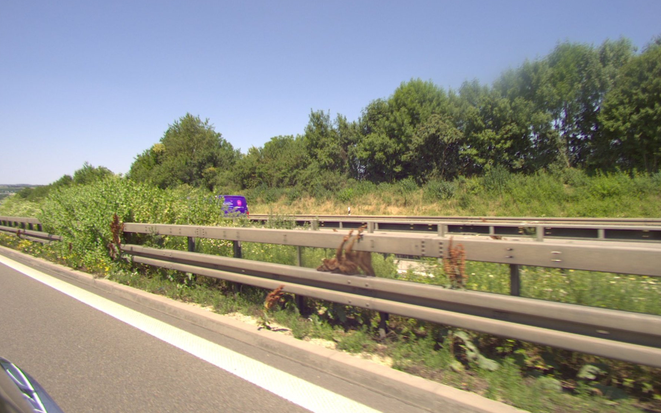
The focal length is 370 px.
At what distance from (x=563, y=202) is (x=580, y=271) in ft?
74.5

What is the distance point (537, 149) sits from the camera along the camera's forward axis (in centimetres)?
2728

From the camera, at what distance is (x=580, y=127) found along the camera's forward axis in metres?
29.1

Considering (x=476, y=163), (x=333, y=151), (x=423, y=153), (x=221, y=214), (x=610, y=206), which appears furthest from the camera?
(x=333, y=151)

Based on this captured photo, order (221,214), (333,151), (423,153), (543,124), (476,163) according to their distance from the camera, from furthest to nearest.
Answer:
(333,151) → (423,153) → (476,163) → (543,124) → (221,214)

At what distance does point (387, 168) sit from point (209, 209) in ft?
88.6

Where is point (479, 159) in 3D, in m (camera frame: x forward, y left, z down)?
(28.29, -11.33, -3.48)

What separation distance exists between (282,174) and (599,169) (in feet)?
95.8

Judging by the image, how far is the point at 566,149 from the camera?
26294mm

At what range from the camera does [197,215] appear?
9.07 metres

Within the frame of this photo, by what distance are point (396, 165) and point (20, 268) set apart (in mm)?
28471

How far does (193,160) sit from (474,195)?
170 ft

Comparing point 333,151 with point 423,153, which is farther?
point 333,151

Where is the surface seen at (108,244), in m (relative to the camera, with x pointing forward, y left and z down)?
(7.92, 4.83, 0.80)

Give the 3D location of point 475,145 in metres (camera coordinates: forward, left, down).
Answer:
(29.10, -11.33, -4.67)

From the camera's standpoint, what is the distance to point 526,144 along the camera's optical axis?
2843cm

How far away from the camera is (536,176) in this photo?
26.3 meters

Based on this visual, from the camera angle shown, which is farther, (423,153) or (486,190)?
(423,153)

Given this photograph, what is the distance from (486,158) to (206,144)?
4948 cm

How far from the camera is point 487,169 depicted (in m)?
29.7

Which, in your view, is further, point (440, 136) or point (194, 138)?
point (194, 138)

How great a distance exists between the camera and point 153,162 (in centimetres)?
6437

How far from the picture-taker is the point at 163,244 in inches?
355
